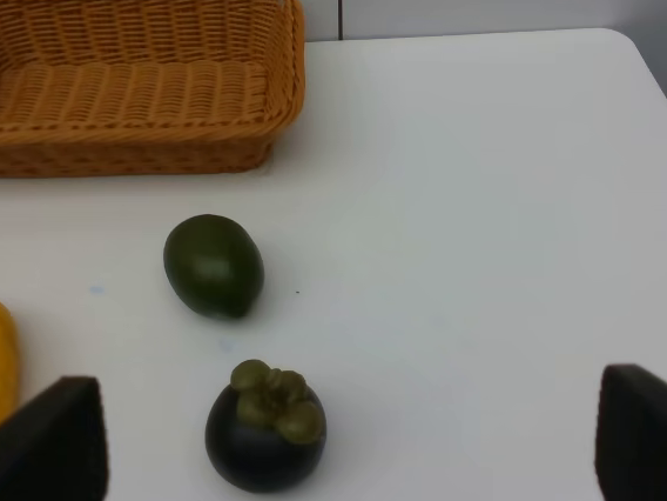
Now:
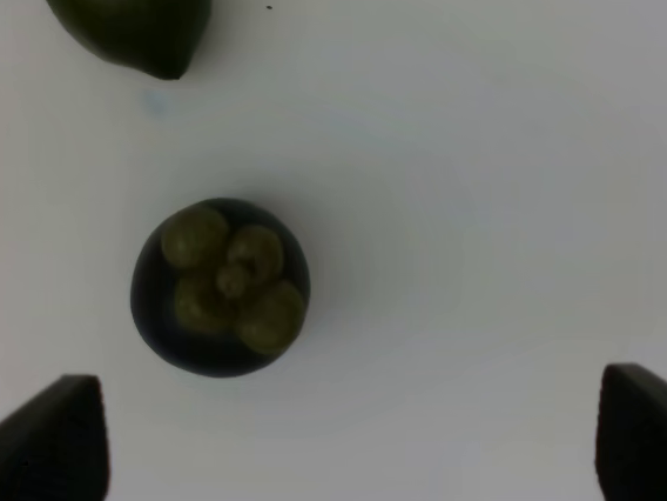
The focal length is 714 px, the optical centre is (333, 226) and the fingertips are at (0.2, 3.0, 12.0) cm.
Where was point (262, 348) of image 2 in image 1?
[294, 438]
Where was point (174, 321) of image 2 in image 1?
[234, 432]
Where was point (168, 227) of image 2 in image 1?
[235, 371]
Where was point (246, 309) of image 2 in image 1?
[283, 415]
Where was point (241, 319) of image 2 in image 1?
[279, 420]
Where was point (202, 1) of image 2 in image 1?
[258, 274]
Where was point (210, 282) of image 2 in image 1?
[260, 396]
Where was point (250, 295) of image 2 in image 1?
[286, 407]
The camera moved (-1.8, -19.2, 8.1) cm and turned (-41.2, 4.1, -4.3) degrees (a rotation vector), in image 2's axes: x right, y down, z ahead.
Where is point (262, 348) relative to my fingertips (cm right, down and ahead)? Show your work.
Same point in image 1: (294, 438)
Lens distortion: small
Without the rotation = (294, 438) rotated by (41.2, -4.1, 4.3) degrees = (241, -108)
Shift in y = -108 − 348 = -456 px
Pixels from centre = -108 − 226 = -334 px
Depth = (focal length × move down − pixels from centre × move ahead) ÷ shift = (714 × (-19.2) − (-334) × 8.1) ÷ (-456) = (-13708.8 − (-2705.4)) ÷ (-456) = -11003.4 ÷ (-456) = 24.1 cm
Right of the camera = (x − centre x) × depth ÷ focal length = (262 − 333) × 24.1 ÷ 714 = -2.4 cm
Down from the camera = (y − centre y) × depth ÷ focal length = (348 − 226) × 24.1 ÷ 714 = 4.1 cm
Offset = (right, down, depth) − fingertips = (-2.4, 4.1, 24.1) − (0.2, 3.0, 12.0) = (-2.6, 1.1, 12.1) cm
Between the fingers? no
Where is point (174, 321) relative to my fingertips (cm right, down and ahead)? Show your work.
Same point in image 1: (234, 432)
Lens distortion: small
Without the rotation = (234, 432) rotated by (41.2, -4.1, 4.3) degrees = (175, -121)
Shift in y = -121 − 321 = -442 px
Pixels from centre = -121 − 226 = -347 px
Depth = (focal length × move down − pixels from centre × move ahead) ÷ shift = (714 × (-19.2) − (-347) × 8.1) ÷ (-442) = (-13708.8 − (-2810.7)) ÷ (-442) = -10898.1 ÷ (-442) = 24.7 cm
Right of the camera = (x − centre x) × depth ÷ focal length = (174 − 333) × 24.7 ÷ 714 = -5.5 cm
Down from the camera = (y − centre y) × depth ÷ focal length = (321 − 226) × 24.7 ÷ 714 = 3.3 cm
Offset = (right, down, depth) − fingertips = (-5.5, 3.3, 24.7) − (0.2, 3.0, 12.0) = (-5.7, 0.3, 12.7) cm
Between the fingers? no
